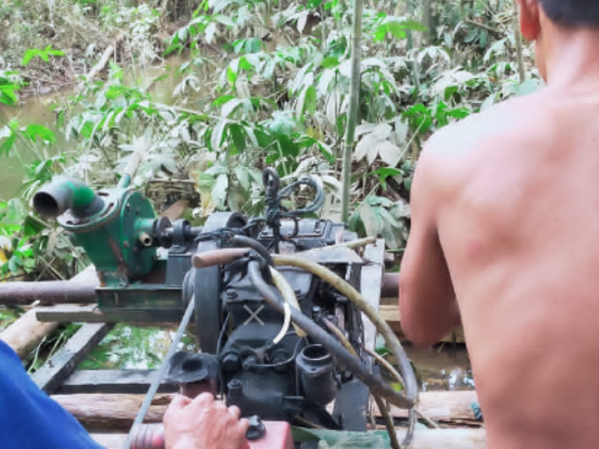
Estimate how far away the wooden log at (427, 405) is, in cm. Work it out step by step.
Edge pixels: (371, 405), (478, 405)
Actual size ~ 39.1 cm
Size in pixels = 478 - 371 = 107 px
Focal length ~ 650 px
Distance = focal length * actual size / size in pixels = 650 * 39.1 / 107 = 237.5 cm
